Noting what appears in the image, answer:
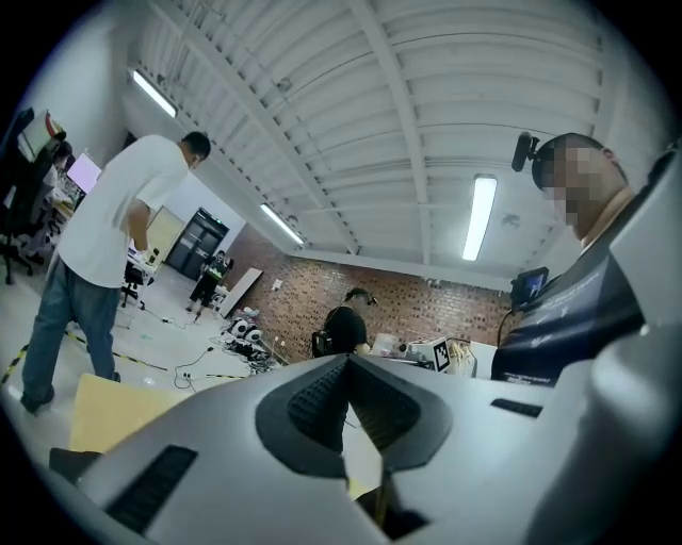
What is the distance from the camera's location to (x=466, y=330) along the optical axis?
1887mm

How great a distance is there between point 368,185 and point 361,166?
28.3cm

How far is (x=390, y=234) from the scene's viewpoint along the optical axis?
2.680 meters

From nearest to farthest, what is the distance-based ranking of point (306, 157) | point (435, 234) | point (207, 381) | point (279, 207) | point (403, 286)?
point (207, 381)
point (306, 157)
point (435, 234)
point (403, 286)
point (279, 207)

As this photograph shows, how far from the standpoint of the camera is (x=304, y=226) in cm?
350.6

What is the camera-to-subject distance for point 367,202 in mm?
2233

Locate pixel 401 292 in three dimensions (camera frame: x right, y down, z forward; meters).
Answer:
(0.984, 0.315, 2.628)

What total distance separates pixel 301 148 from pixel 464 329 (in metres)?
3.300

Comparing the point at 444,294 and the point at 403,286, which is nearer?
the point at 444,294

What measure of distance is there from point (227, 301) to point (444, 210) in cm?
550.5

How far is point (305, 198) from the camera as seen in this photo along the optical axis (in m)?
2.641

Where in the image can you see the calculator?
(66,464)

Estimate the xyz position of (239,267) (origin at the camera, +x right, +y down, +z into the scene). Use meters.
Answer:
(-3.880, -0.221, 5.454)

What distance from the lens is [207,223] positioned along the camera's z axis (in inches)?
224.95

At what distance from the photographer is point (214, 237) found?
6.159 m

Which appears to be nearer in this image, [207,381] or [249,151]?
[207,381]

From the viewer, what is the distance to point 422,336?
2.138 meters

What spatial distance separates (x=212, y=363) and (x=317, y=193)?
2.797m
